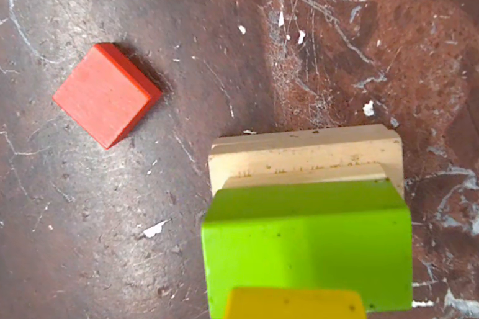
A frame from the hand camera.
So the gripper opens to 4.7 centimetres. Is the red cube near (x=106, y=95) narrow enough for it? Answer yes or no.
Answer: yes
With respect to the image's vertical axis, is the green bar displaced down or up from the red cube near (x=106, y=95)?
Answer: down
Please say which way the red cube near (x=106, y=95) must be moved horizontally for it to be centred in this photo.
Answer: right
